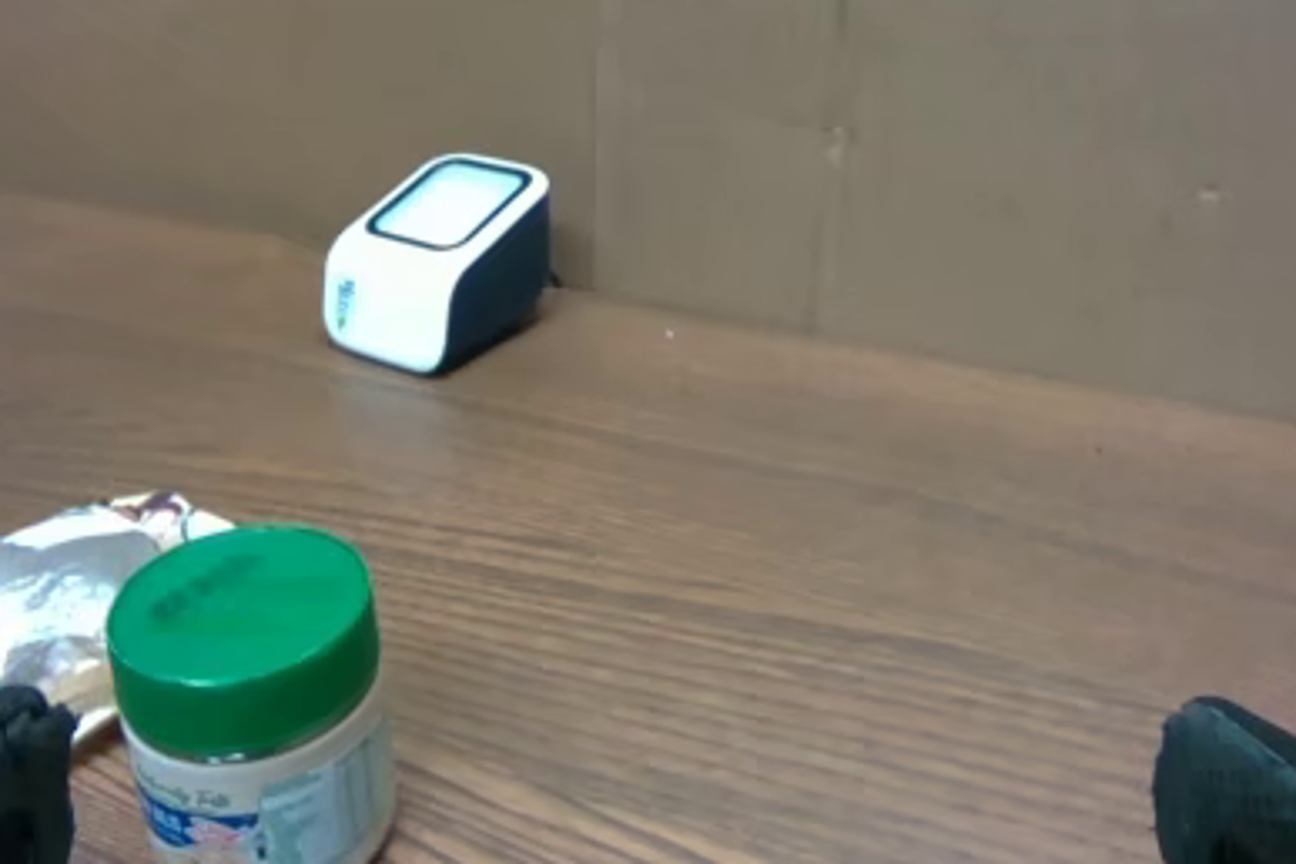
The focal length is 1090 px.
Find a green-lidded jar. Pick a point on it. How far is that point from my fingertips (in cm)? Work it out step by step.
Where the fingertips would meet: at (637, 749), depth ≈ 9.5 cm
Green-lidded jar: at (242, 637), depth ≈ 26.5 cm
Forward = object depth − fingertip depth = 26.5 − 9.5 = 17.0 cm
Right of the fingertips ≈ -9.7 cm
Down from the fingertips ≈ 3.6 cm
Distance = √(forward² + right² + down²) = √(17.0² + (-9.7)² + 3.6²) = 19.9 cm
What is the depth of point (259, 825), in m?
0.268
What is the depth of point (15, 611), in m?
0.343
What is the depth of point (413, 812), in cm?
32.1
